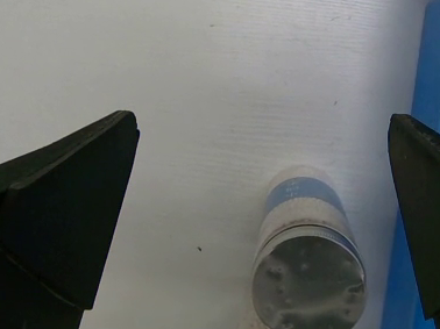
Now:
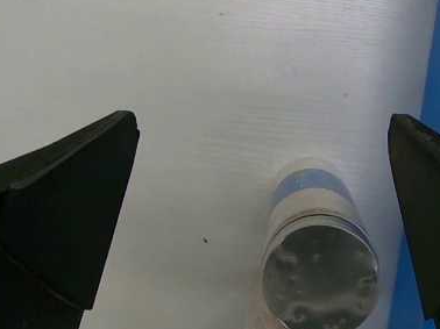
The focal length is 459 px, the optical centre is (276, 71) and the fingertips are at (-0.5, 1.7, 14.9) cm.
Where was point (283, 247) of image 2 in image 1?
[272, 256]
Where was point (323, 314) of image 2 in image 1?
[311, 322]
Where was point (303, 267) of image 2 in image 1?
[291, 276]
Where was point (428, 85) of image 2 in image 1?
[417, 92]
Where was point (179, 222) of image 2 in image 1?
[174, 230]
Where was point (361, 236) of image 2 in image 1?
[348, 246]
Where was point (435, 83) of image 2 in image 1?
[423, 90]
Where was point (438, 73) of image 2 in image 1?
[425, 81]
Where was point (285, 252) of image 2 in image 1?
[274, 262]
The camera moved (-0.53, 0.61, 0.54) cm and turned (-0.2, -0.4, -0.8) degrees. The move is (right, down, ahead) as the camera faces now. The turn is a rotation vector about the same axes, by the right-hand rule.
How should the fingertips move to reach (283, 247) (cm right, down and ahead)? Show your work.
Match in image 1: (272, 256)
Lens distortion: small, but there's too little parallax to triangulate reliably
Estimated depth ≈ 21.4 cm
Right of the camera = (x − centre x) × depth / focal length = (283 − 276) × 21.4 / 459 = 0.3 cm
Down from the camera = (y − centre y) × depth / focal length = (247 − 71) × 21.4 / 459 = 8.2 cm
Offset = (right, down, depth) − fingertips = (0.3, 8.2, 21.4) − (-0.5, 1.7, 14.9) = (0.8, 6.5, 6.5) cm
Between the fingers? no
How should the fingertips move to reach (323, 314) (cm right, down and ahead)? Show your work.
Match in image 1: (311, 322)
Lens distortion: small
Corrected for the turn = (311, 322) rotated by (0.2, 0.4, 0.8) degrees = (311, 321)
Shift in x = 311 − 323 = -12 px
Pixels from centre = 311 − 276 = 35 px
Depth = (focal length × move right − pixels from centre × move ahead) / shift = (459 × (-0.53) − 35 × 0.54) / (-12) = (-243.27 − 18.9) / (-12) = -262.17 / (-12) = 21.8 cm
Right of the camera ≈ 2.2 cm
Down from the camera ≈ 11.7 cm
Offset = (right, down, depth) − fingertips = (2.2, 11.7, 21.8) − (-0.5, 1.7, 14.9) = (2.7, 10.0, 6.9) cm
Between the fingers? no
